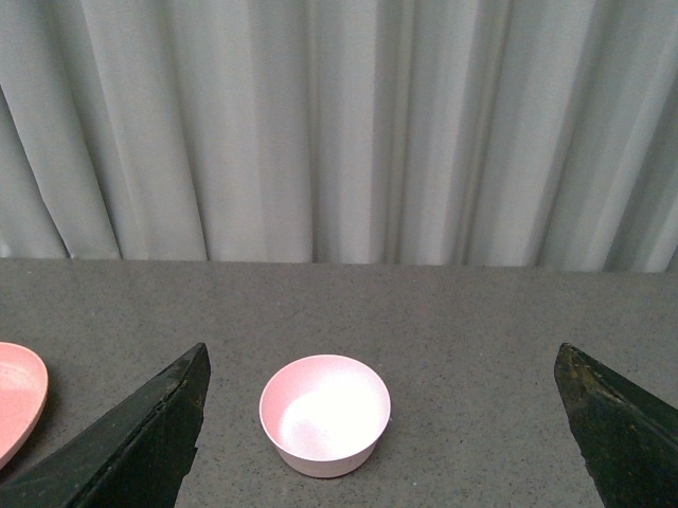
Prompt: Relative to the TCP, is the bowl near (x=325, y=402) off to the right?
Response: no

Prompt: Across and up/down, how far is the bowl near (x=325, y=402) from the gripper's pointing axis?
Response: To line the gripper up with the bowl near (x=325, y=402) in its own frame, it should move 23 mm left and 284 mm down.

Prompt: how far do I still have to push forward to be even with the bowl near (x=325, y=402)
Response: In the gripper's forward direction, the gap from the tips to the bowl near (x=325, y=402) measures 233 mm.

